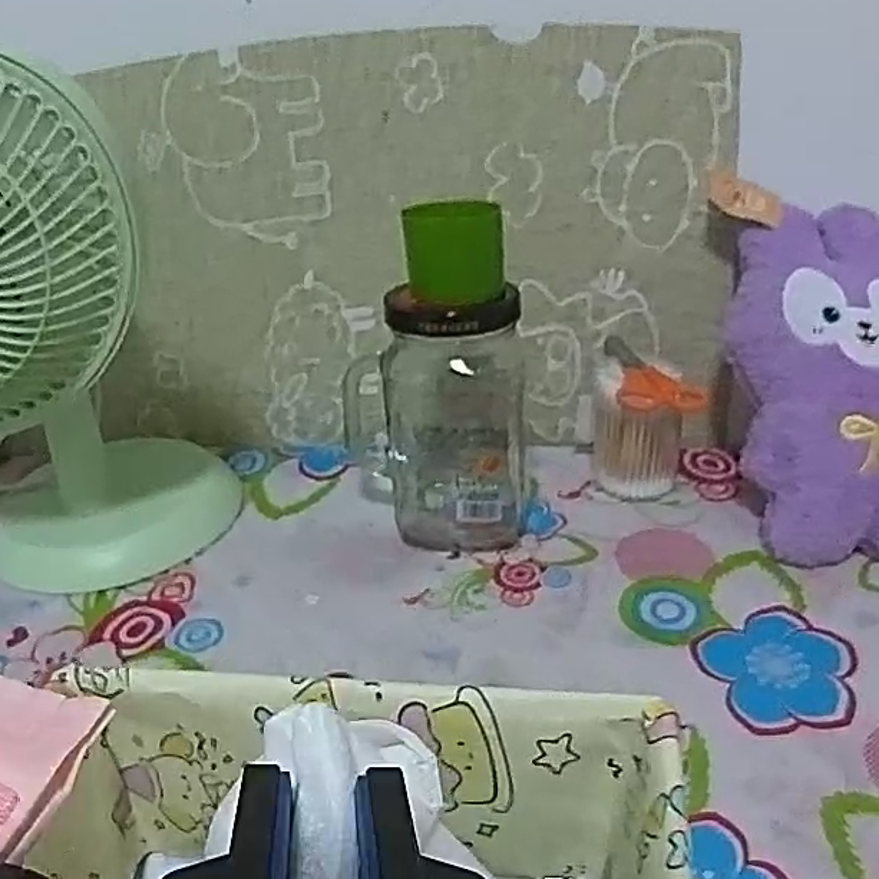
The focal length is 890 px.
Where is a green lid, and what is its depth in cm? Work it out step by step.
Location: (455, 260)
Endpoints: (405, 256), (503, 250)
Apparent size = √((503 - 405)² + (256 - 250)²) = 98 px
True size ≈ 4.9 cm
Depth = focal length · true size / apparent size = 890 · 4.9 / 98 = 44.5 cm
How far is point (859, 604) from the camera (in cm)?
40.6
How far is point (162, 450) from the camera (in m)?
0.599
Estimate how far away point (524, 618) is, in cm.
43.6
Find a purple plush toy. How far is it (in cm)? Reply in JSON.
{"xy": [829, 330], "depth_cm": 41.7}
